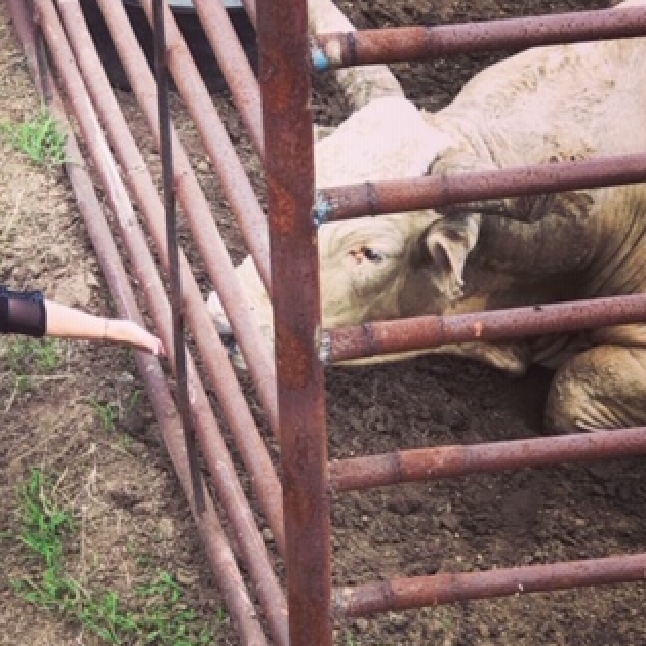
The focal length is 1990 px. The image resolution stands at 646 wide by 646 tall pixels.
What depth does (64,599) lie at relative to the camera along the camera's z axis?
3.93 meters

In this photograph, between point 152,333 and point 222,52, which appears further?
point 152,333

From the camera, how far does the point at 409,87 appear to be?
6.01 metres

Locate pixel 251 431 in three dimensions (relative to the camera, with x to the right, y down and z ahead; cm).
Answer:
(-12, 19, 342)

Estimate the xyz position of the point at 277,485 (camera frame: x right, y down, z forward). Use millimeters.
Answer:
(-76, 270, 3343)

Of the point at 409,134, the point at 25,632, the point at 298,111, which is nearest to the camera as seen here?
the point at 298,111

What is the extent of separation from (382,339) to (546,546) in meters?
1.55

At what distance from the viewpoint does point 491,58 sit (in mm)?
6067

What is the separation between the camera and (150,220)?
407 centimetres

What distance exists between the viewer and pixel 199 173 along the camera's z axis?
5.33 metres

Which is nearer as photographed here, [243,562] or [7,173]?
[243,562]

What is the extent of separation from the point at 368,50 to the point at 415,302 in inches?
82.1

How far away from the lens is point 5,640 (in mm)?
3881

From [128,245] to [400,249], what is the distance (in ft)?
2.25

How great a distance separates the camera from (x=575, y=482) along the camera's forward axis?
4623mm

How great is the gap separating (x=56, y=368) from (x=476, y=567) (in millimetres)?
1033

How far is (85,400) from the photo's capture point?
4368mm

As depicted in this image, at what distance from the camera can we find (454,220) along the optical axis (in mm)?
4523

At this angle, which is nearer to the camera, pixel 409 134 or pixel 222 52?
pixel 222 52

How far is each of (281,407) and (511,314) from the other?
377mm

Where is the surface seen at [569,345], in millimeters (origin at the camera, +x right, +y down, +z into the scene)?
(639, 58, 5246)

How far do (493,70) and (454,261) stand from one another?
85 cm

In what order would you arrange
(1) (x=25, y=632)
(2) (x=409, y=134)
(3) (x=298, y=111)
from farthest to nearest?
(2) (x=409, y=134) > (1) (x=25, y=632) > (3) (x=298, y=111)
